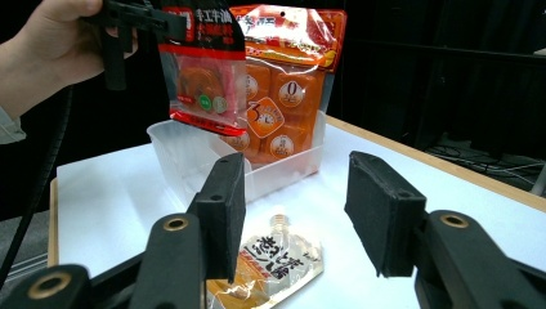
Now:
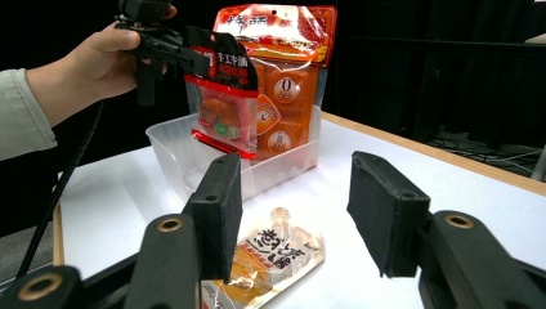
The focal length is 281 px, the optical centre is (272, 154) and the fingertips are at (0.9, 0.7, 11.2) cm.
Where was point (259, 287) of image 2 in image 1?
[256, 298]
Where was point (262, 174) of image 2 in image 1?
[263, 178]
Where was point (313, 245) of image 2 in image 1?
[312, 255]
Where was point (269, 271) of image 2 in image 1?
[267, 280]
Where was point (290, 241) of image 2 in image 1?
[289, 249]
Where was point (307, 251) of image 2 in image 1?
[306, 262]
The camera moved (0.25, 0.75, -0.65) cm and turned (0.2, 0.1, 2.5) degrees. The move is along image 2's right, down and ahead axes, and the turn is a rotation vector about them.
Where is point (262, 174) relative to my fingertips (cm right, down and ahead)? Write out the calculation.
Match in image 1: (263, 178)
Lens distortion: small
Corrected for the turn = (263, 178) rotated by (-0.2, -0.1, -2.5) degrees = (264, 179)
Parallax in y = 179 − 174 = 5 px, too small to triangulate
Depth ≈ 37.6 cm
Right of the camera = (x − centre x) × depth ÷ focal length = (262 − 272) × 37.6 ÷ 281 = -1.3 cm
Down from the camera = (y − centre y) × depth ÷ focal length = (174 − 154) × 37.6 ÷ 281 = 2.7 cm
From the fingertips = (right, down, depth) − fingertips = (-1.3, 2.7, 37.6) − (0.9, 0.7, 11.2) = (-2.2, 2.0, 26.4) cm
Would closing now pinch that exact spot? no
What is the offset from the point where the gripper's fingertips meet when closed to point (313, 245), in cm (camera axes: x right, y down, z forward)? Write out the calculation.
Match in image 1: (312, 255)
Lens distortion: small
Corrected for the turn = (312, 255) rotated by (-0.2, -0.1, -2.5) degrees = (316, 254)
Parallax in y = 254 − 245 = 9 px, too small to triangulate
Depth ≈ 29.3 cm
Right of the camera = (x − centre x) × depth ÷ focal length = (313 − 272) × 29.3 ÷ 281 = 4.3 cm
Down from the camera = (y − centre y) × depth ÷ focal length = (245 − 154) × 29.3 ÷ 281 = 9.5 cm
From the fingertips = (right, down, depth) − fingertips = (4.3, 9.5, 29.3) − (0.9, 0.7, 11.2) = (3.4, 8.8, 18.1) cm
Would closing now pinch that exact spot? no
